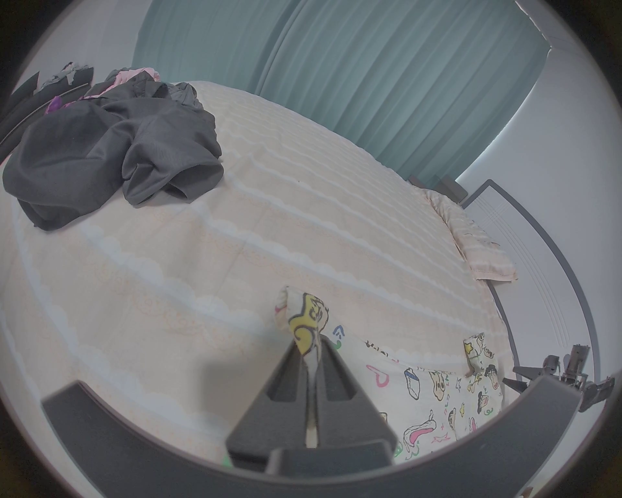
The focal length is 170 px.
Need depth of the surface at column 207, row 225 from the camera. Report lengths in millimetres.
Around 146 mm.
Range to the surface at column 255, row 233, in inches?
I'd say 7 in.
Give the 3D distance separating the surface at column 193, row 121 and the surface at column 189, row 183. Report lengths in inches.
approx 4 in
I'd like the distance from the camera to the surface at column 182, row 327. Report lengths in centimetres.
9 cm, roughly.
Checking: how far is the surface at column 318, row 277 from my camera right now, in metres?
Roughly 0.17 m.
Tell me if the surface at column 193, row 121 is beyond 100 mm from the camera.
Yes
